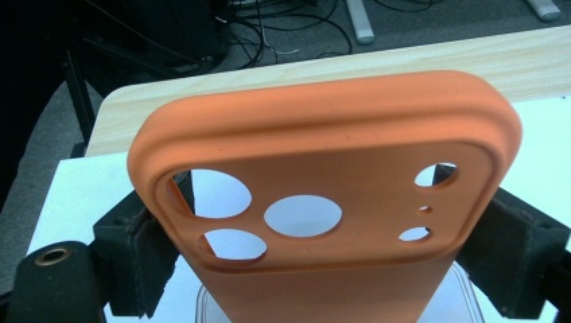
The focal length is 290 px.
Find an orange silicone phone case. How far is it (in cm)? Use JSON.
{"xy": [336, 140], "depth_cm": 5.0}
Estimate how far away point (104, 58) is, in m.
1.03
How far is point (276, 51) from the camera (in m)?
1.30
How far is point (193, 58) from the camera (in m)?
1.20
